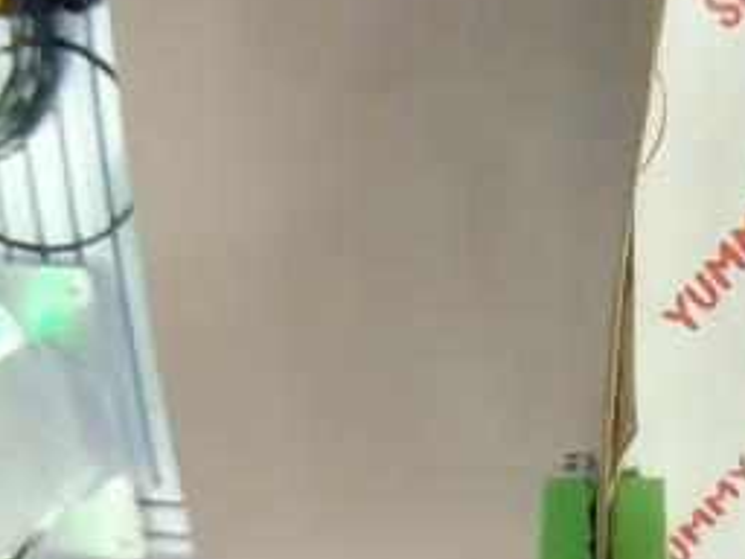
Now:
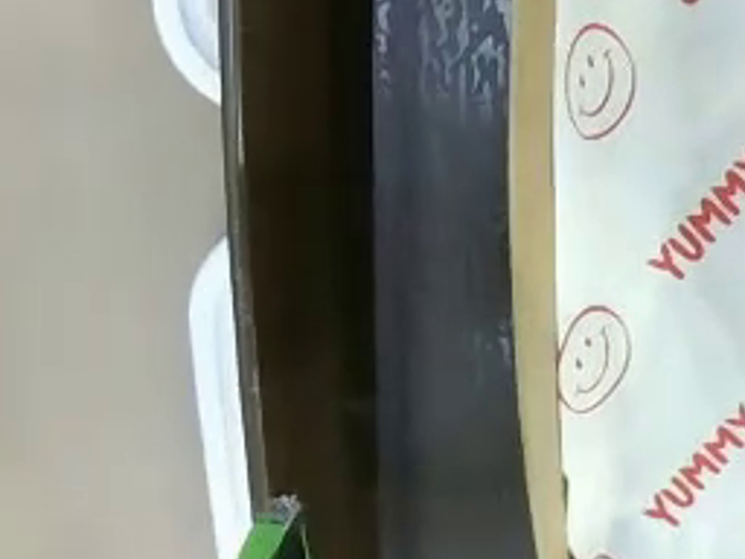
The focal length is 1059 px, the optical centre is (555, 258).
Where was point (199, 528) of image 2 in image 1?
[611, 153]
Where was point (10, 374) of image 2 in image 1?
out of view
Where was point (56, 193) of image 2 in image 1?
out of view
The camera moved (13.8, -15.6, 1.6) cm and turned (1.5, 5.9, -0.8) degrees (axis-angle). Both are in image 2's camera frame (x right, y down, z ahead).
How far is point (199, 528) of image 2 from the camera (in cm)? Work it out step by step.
Match in image 1: (611, 153)
Lens distortion: too large to triangulate
Depth by eye: about 44.9 cm
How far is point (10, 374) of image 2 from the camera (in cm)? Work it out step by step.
Match in image 1: out of view, so can't triangulate
Depth by eye: about 42.3 cm
